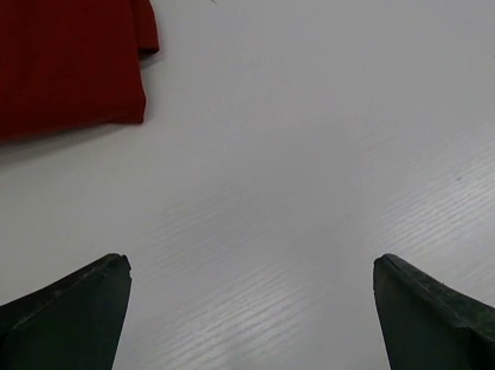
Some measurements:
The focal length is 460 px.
### How far does the TCP still need to travel forward to reach the level of the cloth located at (21, 23)? Round it.
0.20 m

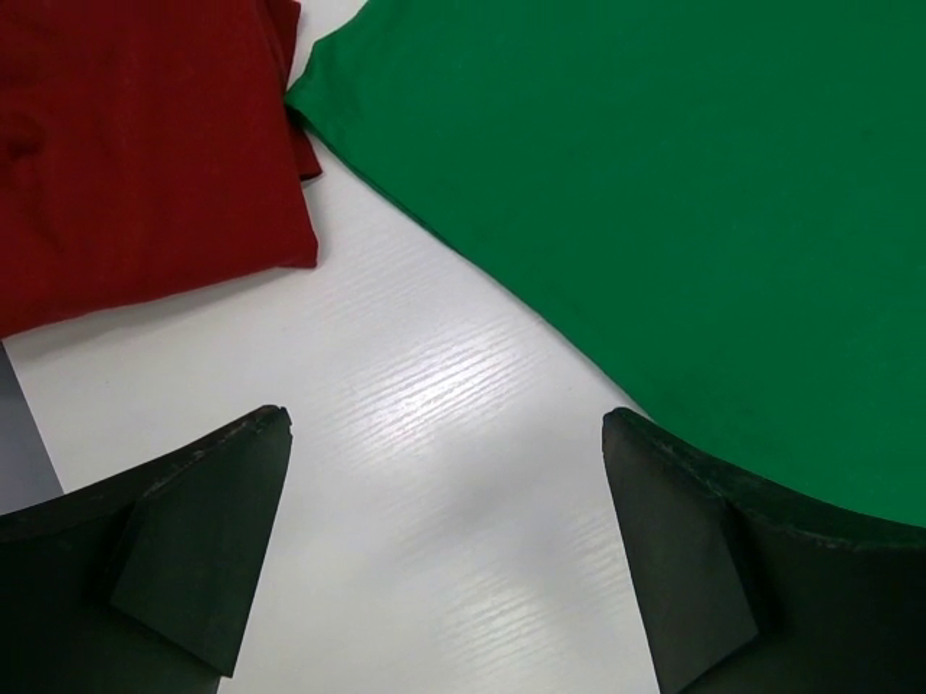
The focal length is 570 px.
### How far does the TCP still need to travel forward to reach the level of the cloth located at (689, 180)? Round it.
0.19 m

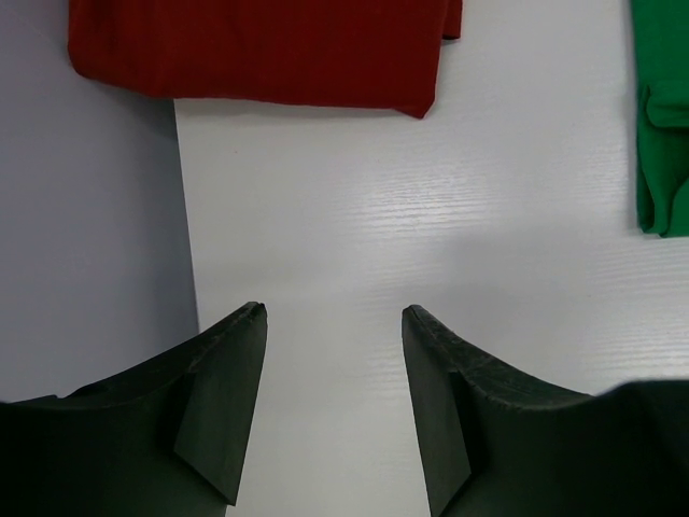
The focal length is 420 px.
### How far does the TCP still need to travel forward to reach the level of the green cloth located at (661, 21)? Round it.
0.18 m

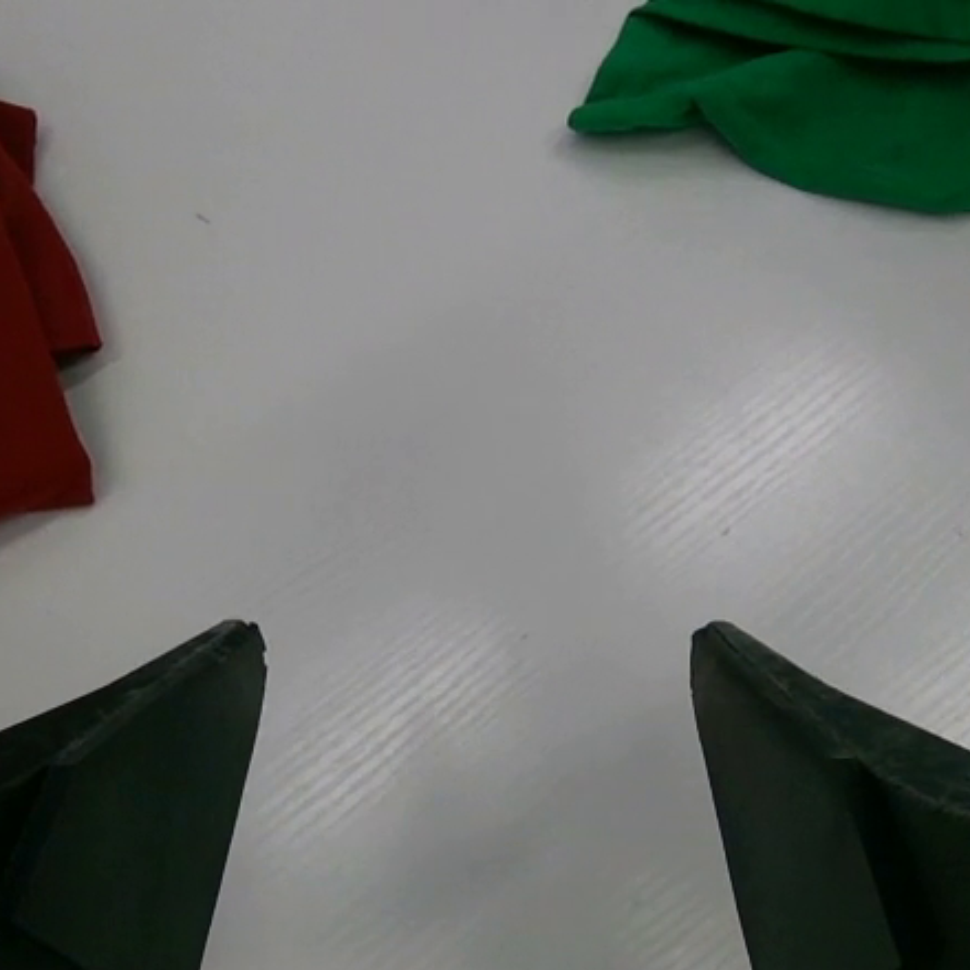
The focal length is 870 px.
### How far does the TCP still need to travel forward to reach the level of the cloth located at (913, 104)? Round it.
0.25 m

